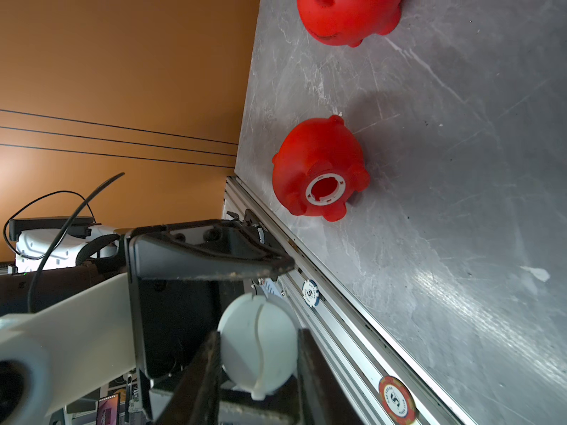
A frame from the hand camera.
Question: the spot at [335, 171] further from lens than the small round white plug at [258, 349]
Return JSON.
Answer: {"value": true}

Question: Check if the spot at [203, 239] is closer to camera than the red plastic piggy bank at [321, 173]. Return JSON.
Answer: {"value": true}

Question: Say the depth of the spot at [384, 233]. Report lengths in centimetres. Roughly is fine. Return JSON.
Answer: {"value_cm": 28}

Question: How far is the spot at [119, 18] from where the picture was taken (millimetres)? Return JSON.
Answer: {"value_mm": 497}

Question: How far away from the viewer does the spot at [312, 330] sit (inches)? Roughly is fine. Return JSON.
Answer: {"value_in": 15}

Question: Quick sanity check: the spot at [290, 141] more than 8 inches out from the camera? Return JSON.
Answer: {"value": true}

